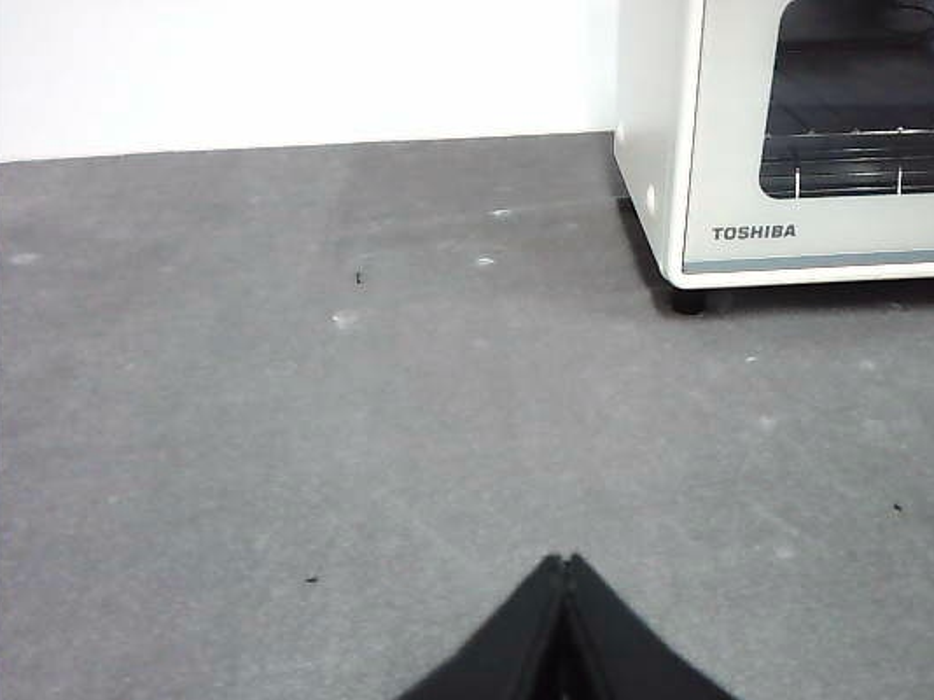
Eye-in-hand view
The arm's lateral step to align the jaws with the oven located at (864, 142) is 137 millimetres right.
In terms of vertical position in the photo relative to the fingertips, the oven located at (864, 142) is further up.
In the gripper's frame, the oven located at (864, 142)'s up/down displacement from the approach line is 63 millimetres up.
